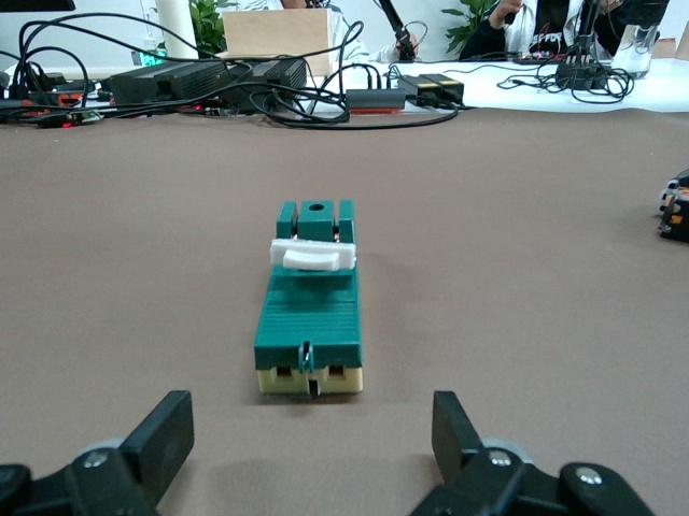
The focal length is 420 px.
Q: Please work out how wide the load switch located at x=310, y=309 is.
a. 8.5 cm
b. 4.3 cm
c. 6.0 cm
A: b.
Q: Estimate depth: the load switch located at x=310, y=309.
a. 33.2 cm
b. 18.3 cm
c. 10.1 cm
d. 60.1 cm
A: b.
